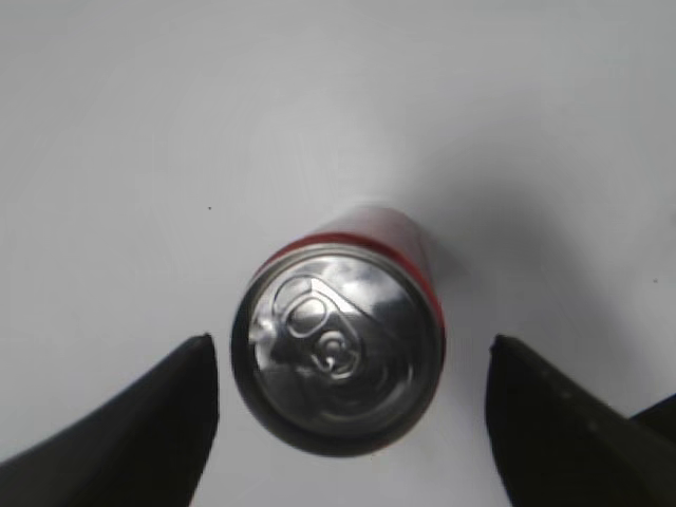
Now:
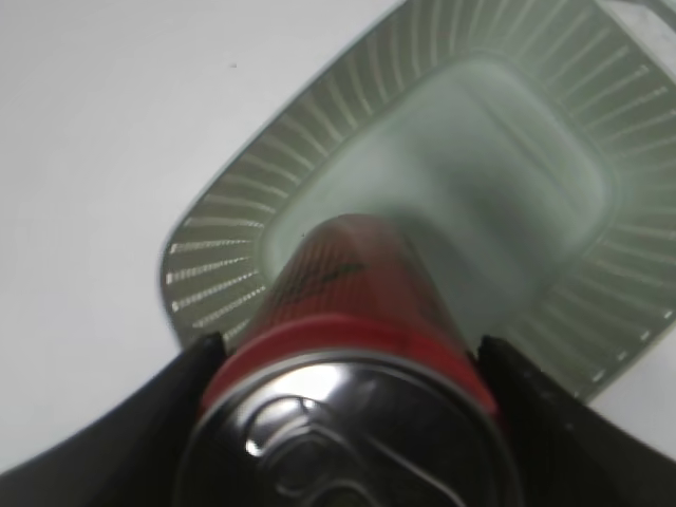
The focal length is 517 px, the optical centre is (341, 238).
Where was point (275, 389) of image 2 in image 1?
moved
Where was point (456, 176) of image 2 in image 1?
out of view
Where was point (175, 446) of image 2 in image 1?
on the gripper
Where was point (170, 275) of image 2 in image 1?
out of view
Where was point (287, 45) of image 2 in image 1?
out of view
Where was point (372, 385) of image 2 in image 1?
moved
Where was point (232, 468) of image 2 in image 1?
moved
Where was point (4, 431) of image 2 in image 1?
out of view
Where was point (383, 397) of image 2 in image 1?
moved
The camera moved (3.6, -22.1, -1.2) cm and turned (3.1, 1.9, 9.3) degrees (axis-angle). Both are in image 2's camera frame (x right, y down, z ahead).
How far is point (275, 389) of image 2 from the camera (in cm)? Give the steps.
Match in image 1: it moved, so can't triangulate
Depth ≈ 8.2 cm
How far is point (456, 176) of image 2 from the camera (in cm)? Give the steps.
Match in image 1: out of view, so can't triangulate
Depth ≈ 26.2 cm
